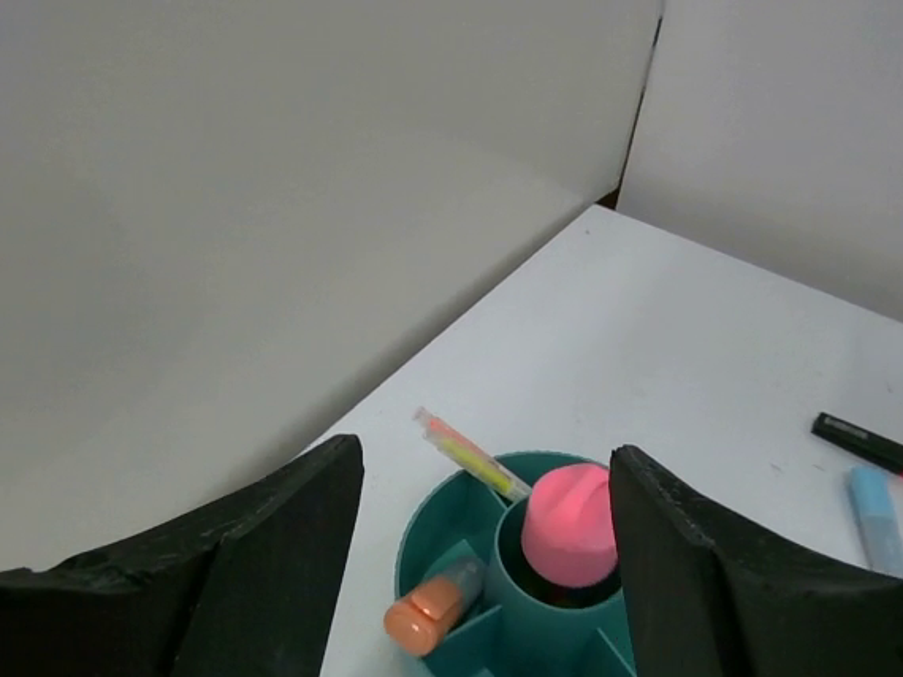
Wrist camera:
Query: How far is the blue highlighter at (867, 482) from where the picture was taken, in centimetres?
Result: 46 cm.
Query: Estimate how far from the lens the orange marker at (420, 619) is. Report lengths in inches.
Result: 10 in.
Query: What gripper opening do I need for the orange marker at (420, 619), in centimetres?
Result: 2 cm.
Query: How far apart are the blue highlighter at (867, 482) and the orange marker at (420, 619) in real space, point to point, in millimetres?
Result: 373 mm.
